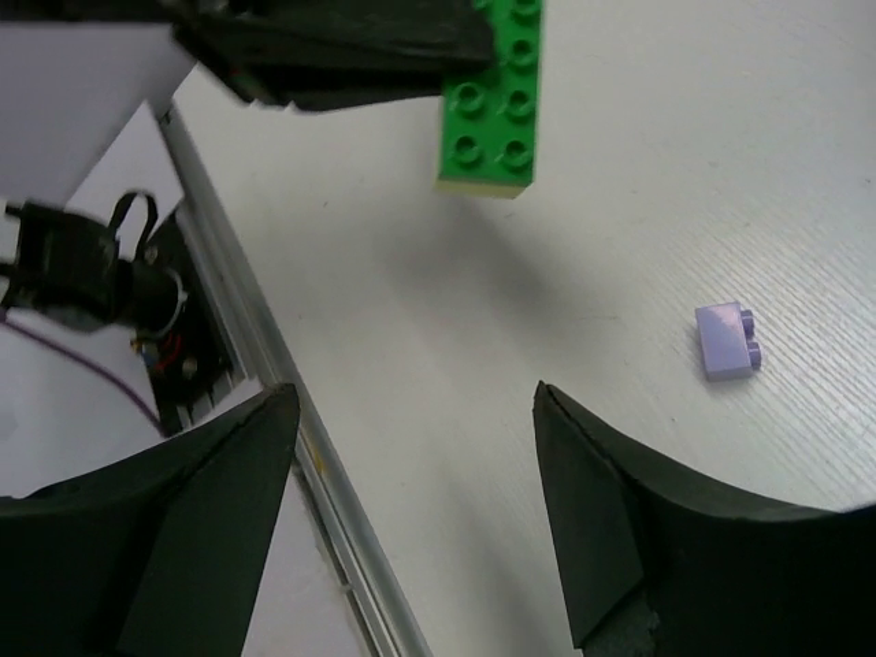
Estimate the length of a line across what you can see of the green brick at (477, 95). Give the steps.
Physical size ≈ 2.9 cm
Endpoints: (443, 93), (536, 99)
Apparent size = sqrt((536 - 443)^2 + (99 - 93)^2) = 93 px
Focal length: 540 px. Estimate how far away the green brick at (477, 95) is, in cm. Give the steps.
Depth = focal length * physical size / apparent size = 540 * 2.9 / 93 = 16.8 cm
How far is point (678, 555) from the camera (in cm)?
6.4
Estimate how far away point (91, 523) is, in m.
0.06
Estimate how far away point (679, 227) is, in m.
0.30
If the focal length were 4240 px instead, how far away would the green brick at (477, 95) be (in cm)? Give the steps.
Depth = focal length * physical size / apparent size = 4240 * 2.9 / 93 = 132.2 cm
